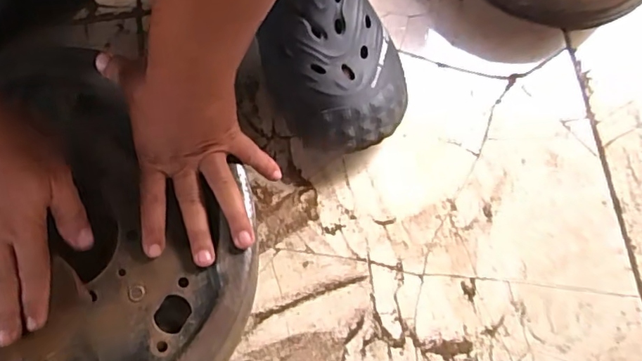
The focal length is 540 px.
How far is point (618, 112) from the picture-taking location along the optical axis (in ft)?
1.747

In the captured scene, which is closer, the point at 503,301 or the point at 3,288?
the point at 3,288

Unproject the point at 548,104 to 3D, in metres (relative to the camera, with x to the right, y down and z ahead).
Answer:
(0.201, -0.067, 0.529)

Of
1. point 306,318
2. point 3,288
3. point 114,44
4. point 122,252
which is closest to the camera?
point 3,288

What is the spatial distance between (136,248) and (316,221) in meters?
0.158

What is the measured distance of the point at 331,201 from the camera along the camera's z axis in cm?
48.0

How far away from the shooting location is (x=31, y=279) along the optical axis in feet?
1.170

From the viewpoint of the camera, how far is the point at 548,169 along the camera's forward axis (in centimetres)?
50.9

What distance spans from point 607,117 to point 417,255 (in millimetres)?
215

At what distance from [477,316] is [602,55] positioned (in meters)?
0.279

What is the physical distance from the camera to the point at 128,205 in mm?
412

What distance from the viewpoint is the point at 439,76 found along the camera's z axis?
0.527 m

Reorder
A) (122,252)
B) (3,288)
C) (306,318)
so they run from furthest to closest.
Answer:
(306,318) > (122,252) > (3,288)

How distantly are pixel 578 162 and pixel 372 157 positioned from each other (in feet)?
0.585

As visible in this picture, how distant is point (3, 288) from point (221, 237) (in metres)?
0.164

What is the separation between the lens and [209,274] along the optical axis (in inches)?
15.90

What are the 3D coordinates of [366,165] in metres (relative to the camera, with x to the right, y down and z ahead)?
(0.038, -0.013, 0.492)

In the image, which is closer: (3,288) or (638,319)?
(3,288)

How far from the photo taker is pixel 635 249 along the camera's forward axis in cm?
49.3

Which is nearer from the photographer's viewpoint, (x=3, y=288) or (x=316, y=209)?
(x=3, y=288)

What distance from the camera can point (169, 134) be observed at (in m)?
0.378

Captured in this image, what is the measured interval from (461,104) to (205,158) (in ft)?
0.828

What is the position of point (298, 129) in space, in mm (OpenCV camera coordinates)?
(-22, -45, 483)
